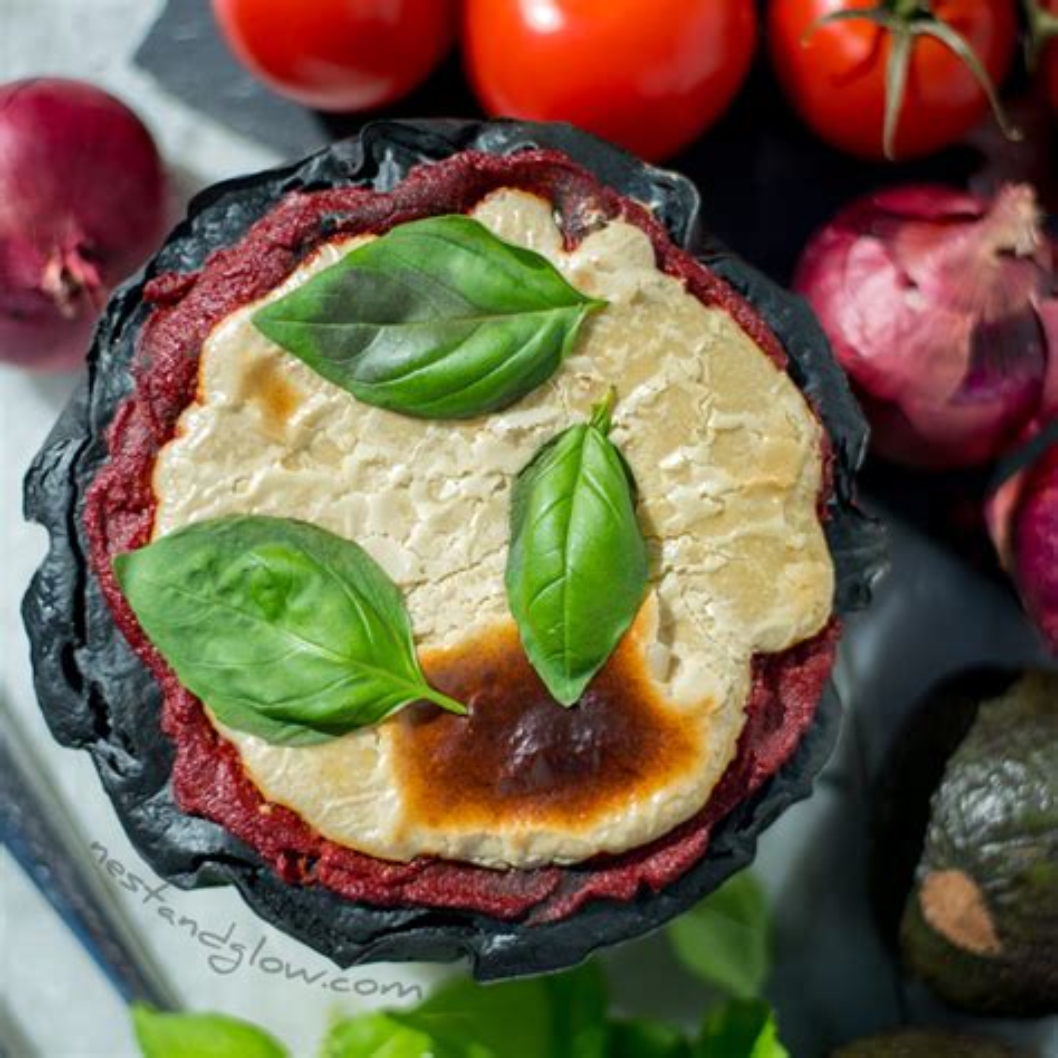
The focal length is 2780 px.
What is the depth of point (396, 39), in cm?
73.8
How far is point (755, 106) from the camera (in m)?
0.804
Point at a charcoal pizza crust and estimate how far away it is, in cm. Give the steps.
Position in the image: (130, 697)
Edges: (157, 871), (693, 188)
Apparent size = √((693 - 157)² + (871 - 188)²) = 868 px
Actual size ≈ 20.8 cm
Distance = focal length × actual size / apparent size = 2780 × 20.8 / 868 = 66.6 cm
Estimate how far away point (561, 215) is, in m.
0.670
